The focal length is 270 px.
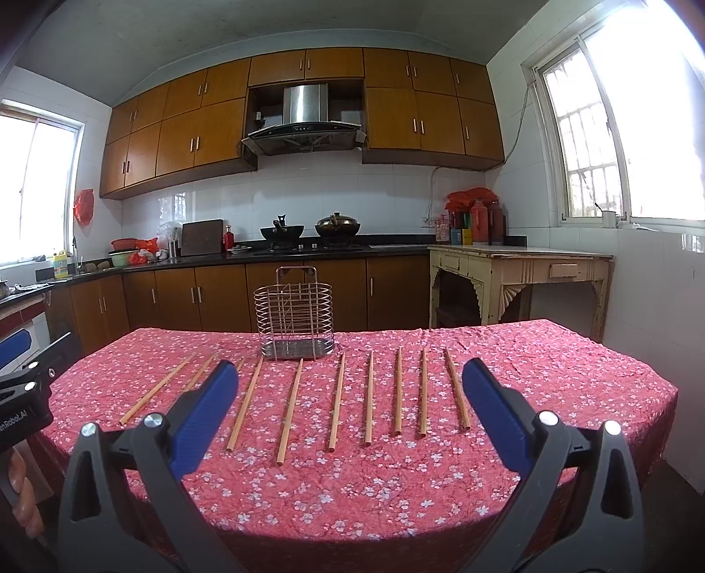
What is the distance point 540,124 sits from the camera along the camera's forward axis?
122.5cm

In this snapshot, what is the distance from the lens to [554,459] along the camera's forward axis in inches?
1.82

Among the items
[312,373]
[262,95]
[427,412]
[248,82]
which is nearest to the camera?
[427,412]

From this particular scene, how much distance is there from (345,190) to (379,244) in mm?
517

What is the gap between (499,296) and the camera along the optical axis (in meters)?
0.862

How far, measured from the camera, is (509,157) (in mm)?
1662

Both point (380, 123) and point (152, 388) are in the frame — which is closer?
point (152, 388)

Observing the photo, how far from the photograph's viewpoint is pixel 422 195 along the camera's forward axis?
2104 millimetres

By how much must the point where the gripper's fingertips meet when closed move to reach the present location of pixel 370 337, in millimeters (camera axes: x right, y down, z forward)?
(42, 75, 469)

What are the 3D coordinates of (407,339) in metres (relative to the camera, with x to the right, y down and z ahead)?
(0.123, 0.113, 0.581)

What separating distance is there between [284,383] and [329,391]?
76mm

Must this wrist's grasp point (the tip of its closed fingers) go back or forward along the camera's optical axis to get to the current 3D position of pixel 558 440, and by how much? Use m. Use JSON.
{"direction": "back", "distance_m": 0.077}

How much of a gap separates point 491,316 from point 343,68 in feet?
6.403

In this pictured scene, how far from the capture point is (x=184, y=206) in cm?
201.3

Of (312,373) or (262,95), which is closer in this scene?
(312,373)

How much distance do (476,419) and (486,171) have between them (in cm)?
236.8

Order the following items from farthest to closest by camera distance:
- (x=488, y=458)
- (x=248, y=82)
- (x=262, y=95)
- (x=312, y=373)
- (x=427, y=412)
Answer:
(x=262, y=95), (x=248, y=82), (x=312, y=373), (x=427, y=412), (x=488, y=458)

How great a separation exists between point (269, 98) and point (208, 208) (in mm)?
1073

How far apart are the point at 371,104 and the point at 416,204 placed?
35.03 inches

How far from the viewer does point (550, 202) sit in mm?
1321

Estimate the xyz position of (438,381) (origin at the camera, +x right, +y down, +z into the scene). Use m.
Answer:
(0.137, 0.148, 0.395)

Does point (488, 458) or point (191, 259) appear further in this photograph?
point (191, 259)

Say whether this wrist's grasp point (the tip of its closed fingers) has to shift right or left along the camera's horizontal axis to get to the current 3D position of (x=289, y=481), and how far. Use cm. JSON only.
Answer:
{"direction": "left", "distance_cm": 6.1}

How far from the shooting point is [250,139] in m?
1.583

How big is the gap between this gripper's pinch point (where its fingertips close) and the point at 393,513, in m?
0.165

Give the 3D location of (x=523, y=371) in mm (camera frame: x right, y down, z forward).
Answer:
(298, 146, 386)

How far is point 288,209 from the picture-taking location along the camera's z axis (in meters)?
2.070
